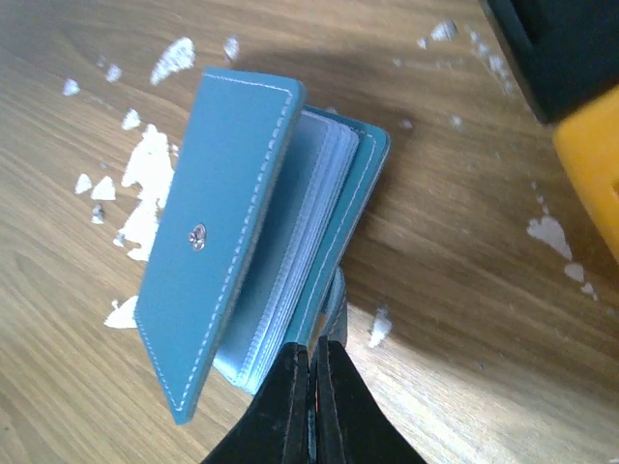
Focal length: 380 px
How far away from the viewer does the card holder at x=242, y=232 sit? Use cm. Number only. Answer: 10
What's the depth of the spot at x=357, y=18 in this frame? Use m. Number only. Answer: 0.13
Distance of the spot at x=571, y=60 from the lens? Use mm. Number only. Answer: 71
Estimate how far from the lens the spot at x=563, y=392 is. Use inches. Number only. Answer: 4
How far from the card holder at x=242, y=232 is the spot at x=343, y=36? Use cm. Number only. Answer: 8
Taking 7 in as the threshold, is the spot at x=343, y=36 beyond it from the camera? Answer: no
